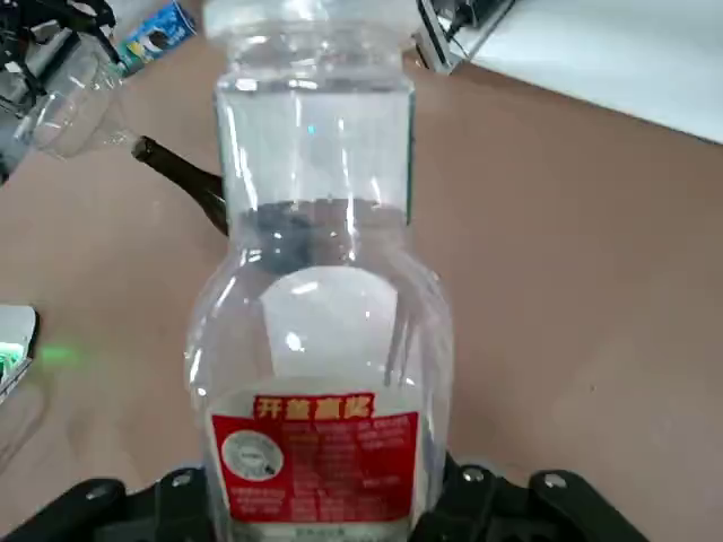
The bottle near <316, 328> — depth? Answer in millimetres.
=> 108 millimetres.
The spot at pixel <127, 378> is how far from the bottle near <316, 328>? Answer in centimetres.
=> 84 centimetres.
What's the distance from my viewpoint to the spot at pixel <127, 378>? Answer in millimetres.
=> 811 millimetres.
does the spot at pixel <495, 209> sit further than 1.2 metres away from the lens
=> No.
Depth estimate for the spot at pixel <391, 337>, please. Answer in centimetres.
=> 11 centimetres.
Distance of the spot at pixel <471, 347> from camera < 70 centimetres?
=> Yes.
